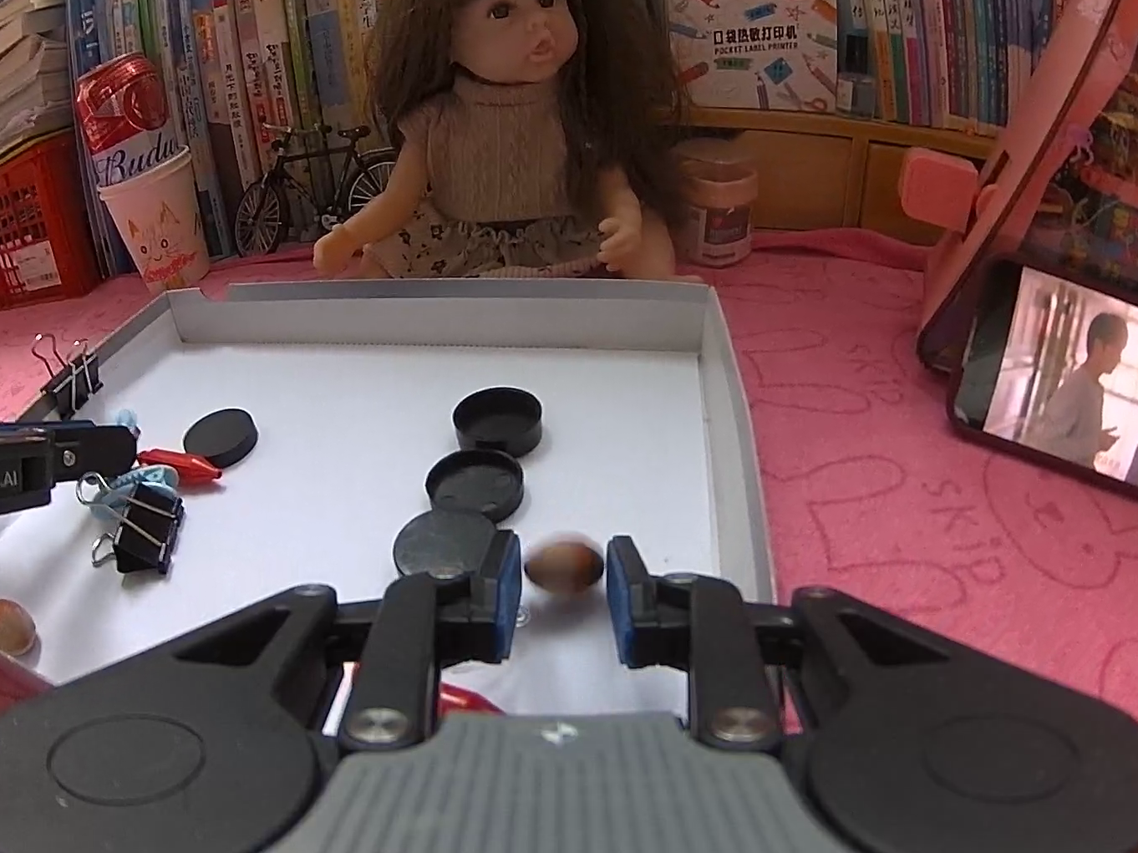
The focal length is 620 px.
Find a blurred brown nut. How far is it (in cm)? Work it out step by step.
Location: (564, 566)
Edges: (564, 538), (564, 593)
Span in pixels = 593 - 538 = 55 px
True span ≈ 1.6 cm
Depth = focal length × true span / span in pixels = 620 × 1.6 / 55 = 18.0 cm
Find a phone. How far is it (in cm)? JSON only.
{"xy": [1097, 401], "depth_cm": 19.0}
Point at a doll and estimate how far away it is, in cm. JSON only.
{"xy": [525, 117], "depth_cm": 31.4}
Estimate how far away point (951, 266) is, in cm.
25.4
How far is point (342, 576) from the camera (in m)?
0.18
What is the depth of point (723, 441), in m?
0.21
